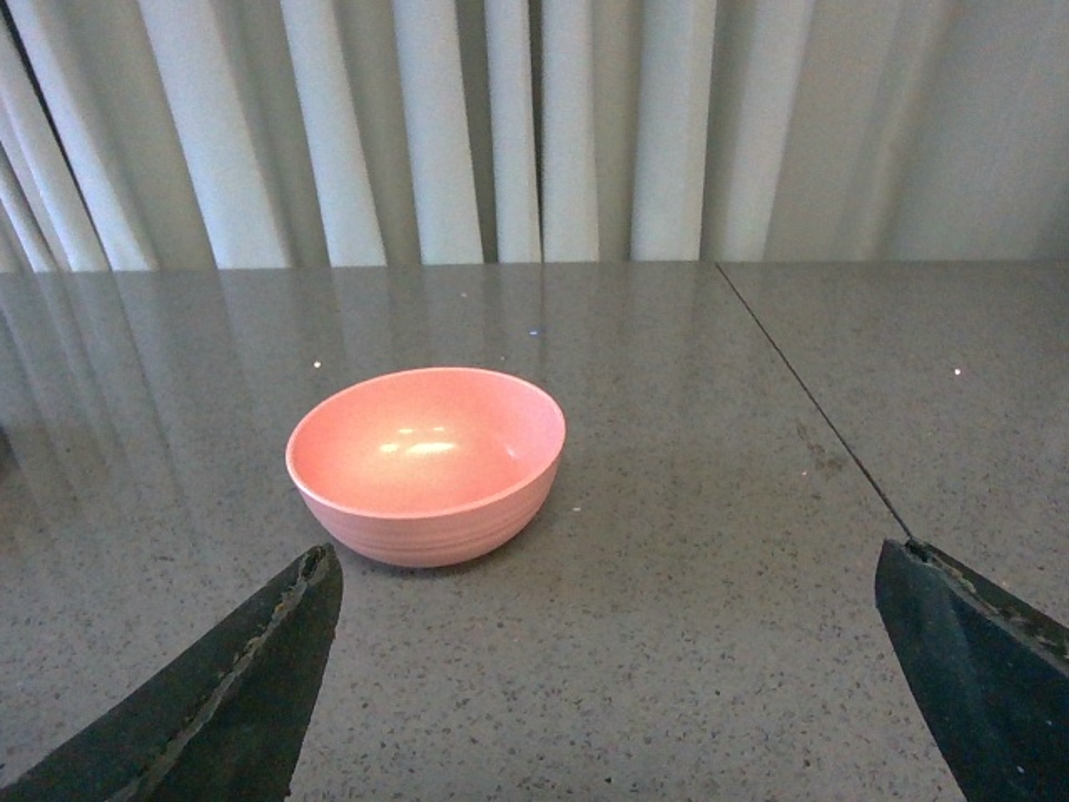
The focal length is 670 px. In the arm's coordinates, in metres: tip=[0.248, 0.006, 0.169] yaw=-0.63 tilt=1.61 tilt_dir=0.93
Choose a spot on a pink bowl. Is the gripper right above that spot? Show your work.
Pink bowl: pixel (425, 466)
Going straight down, the gripper lands: below the image
Gap right in the image ≈ -0.075 m
Gap up in the image ≈ 0.242 m
Image right, in the arm's axes = (cos(yaw), sin(yaw)) = (cos(-0.63), sin(-0.63)) = (0.808, -0.589)
Image up, in the arm's axes = (-sin(yaw), cos(yaw)) = (0.589, 0.808)
Move = gap right × image right + gap up × image up = -0.075 × (0.808, -0.589) + 0.242 × (0.589, 0.808) = (0.082, 0.240) m
Goal = tip + move = (0.248, 0.006) + (0.082, 0.240) = (0.330, 0.246) m
Distance to move = √(0.082² + 0.240²) = 0.254 m
Lined up (within 0.02 m)? 0.254 ≥ 0.02, so no
